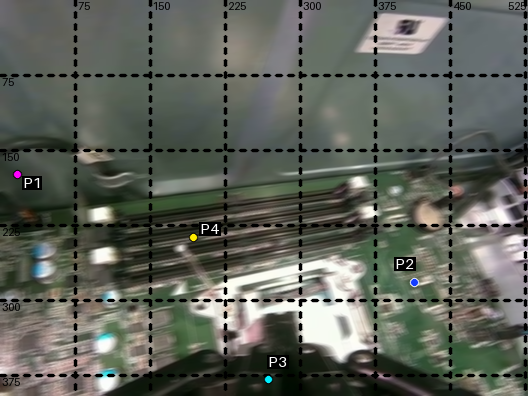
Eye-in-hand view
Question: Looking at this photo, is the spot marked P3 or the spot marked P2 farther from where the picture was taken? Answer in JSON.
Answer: {"answer": "spot marked P2"}

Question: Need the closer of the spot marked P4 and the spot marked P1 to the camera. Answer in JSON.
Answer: {"answer": "spot marked P1"}

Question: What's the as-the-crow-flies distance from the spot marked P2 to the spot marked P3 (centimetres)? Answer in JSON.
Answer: {"answer_cm": 16.1}

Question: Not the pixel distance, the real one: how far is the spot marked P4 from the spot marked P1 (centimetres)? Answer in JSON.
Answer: {"answer_cm": 8.5}

